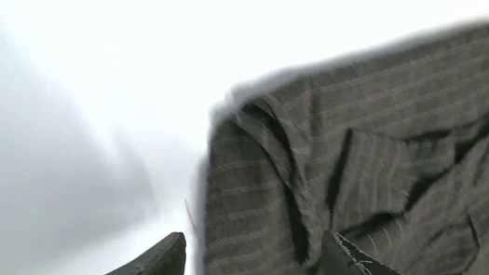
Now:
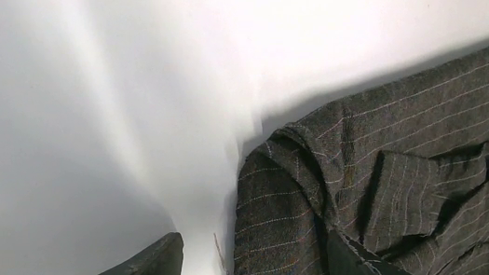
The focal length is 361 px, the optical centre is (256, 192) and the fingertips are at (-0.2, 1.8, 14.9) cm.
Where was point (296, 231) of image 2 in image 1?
[266, 200]
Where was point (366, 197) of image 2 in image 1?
[336, 172]
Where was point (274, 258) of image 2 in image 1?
[244, 227]
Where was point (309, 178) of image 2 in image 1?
[277, 147]
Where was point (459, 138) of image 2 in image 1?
[428, 121]
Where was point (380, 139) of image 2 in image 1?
[348, 115]
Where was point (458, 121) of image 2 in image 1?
[426, 104]
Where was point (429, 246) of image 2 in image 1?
[398, 224]
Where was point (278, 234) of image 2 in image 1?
[247, 202]
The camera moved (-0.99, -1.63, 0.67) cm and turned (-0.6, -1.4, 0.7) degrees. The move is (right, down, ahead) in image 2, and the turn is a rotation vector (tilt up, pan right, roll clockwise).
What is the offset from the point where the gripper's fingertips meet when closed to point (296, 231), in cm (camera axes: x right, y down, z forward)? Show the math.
Match in image 1: (266, 200)
Lens distortion: small
Corrected for the turn = (266, 200) rotated by (0.6, 1.4, -0.7) degrees = (275, 196)
Shift in y = 196 - 231 = -35 px
Pixels from centre = 196 - 192 = 4 px
Depth = (focal length * move down - pixels from centre * move ahead) / shift = (361 * (-1.63) - 4 * 0.67) / (-35) = (-588.43 - 2.68) / (-35) = -591.11 / (-35) = 16.9 cm
Right of the camera = (x - centre x) * depth / focal length = (296 - 256) * 16.9 / 361 = 1.9 cm
Down from the camera = (y - centre y) * depth / focal length = (231 - 192) * 16.9 / 361 = 1.8 cm
Offset = (right, down, depth) - fingertips = (1.9, 1.8, 16.9) - (-0.2, 1.8, 14.9) = (2.1, 0.0, 2.0) cm
Would closing now pinch that exact spot? maybe
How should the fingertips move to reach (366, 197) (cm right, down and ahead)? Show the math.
Match in image 1: (336, 172)
Lens distortion: small
Corrected for the turn = (336, 172) rotated by (0.6, 1.4, -0.7) degrees = (345, 167)
Shift in y = 167 - 197 = -30 px
Pixels from centre = 167 - 192 = -25 px
Depth = (focal length * move down - pixels from centre * move ahead) / shift = (361 * (-1.63) - (-25) * 0.67) / (-30) = (-588.43 - (-16.75)) / (-30) = -571.68 / (-30) = 19.1 cm
Right of the camera = (x - centre x) * depth / focal length = (366 - 256) * 19.1 / 361 = 5.8 cm
Down from the camera = (y - centre y) * depth / focal length = (197 - 192) * 19.1 / 361 = 0.3 cm
Offset = (right, down, depth) - fingertips = (5.8, 0.3, 19.1) - (-0.2, 1.8, 14.9) = (6.0, -1.5, 4.2) cm
Would closing now pinch that exact spot? no
